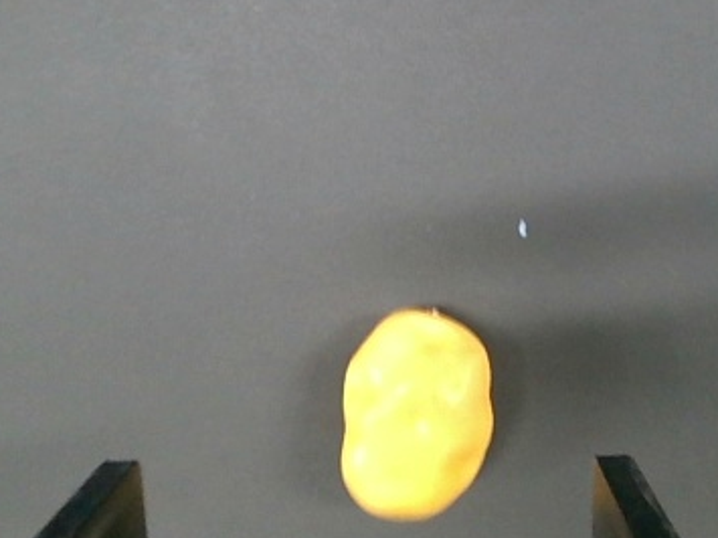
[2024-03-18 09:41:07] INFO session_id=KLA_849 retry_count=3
Query: How far is point (296, 478) from me, looking through this camera?
Result: About 40.1 cm
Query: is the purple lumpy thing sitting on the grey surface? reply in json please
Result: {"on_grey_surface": true, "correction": "the lumpy thing is yellow, not purple"}
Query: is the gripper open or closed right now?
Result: it's open
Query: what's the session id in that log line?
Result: the session id is KLA_849.
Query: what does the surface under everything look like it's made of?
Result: maybe smooth matte board or laminate
Query: What's the depth of point (565, 1) in this frame?
Result: About 34.1 cm
Query: What depth does the camera see point (593, 41) at?
Result: About 34.4 cm
Query: What is the depth value of the potato at (415, 415)?
Result: About 33.8 cm
